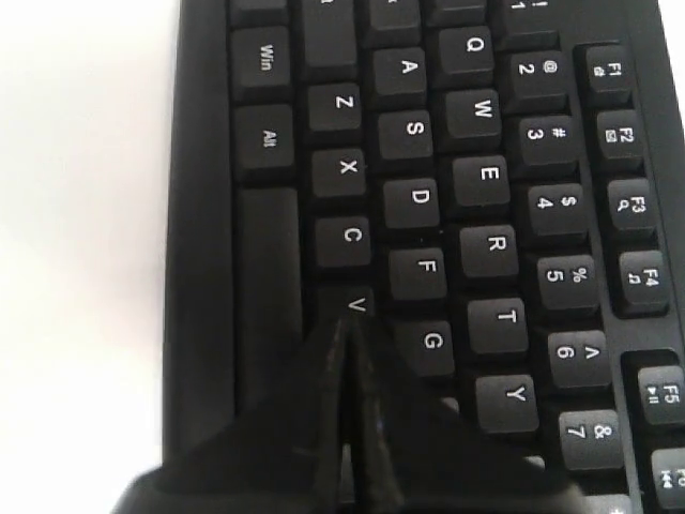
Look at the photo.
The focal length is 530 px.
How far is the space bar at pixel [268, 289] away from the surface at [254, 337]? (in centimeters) Just about 1.3 cm.
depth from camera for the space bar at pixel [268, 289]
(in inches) Roughly 5.4 in.
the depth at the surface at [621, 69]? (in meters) Its depth is about 0.147 m.
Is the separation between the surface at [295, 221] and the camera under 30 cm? yes
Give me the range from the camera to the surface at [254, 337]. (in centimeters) 13.6 cm from the camera.
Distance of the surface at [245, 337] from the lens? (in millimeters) Roughly 136 mm.
